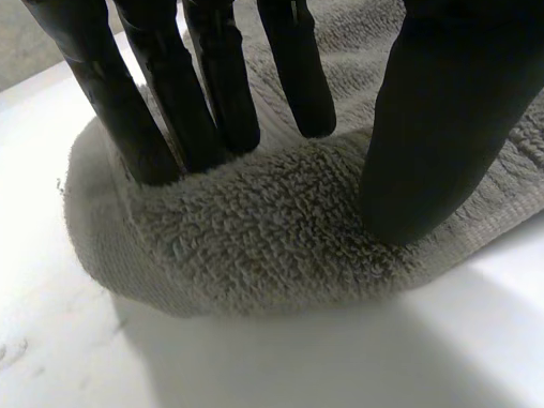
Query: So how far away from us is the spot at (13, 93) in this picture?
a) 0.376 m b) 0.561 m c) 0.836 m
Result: b
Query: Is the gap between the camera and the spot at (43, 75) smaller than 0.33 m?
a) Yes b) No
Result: b
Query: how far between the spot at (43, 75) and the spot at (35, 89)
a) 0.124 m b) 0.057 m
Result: b
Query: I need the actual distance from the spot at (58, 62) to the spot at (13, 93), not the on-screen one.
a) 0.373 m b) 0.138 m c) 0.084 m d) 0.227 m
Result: c
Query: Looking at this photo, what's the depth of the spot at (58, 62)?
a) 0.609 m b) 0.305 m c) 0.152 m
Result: a
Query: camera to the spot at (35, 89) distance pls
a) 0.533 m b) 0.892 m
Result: a
